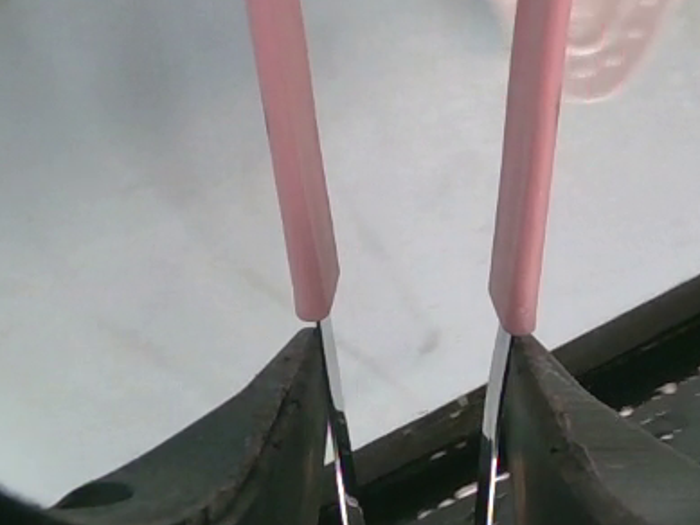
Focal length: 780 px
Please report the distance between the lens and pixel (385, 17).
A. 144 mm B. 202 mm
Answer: B. 202 mm
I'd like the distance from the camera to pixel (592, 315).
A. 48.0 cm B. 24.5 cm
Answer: B. 24.5 cm
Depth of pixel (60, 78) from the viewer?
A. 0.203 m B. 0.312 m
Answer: A. 0.203 m
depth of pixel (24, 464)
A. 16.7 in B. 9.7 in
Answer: B. 9.7 in
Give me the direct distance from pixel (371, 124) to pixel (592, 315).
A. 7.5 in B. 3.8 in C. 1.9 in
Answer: B. 3.8 in
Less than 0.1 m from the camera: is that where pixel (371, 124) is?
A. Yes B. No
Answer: B. No
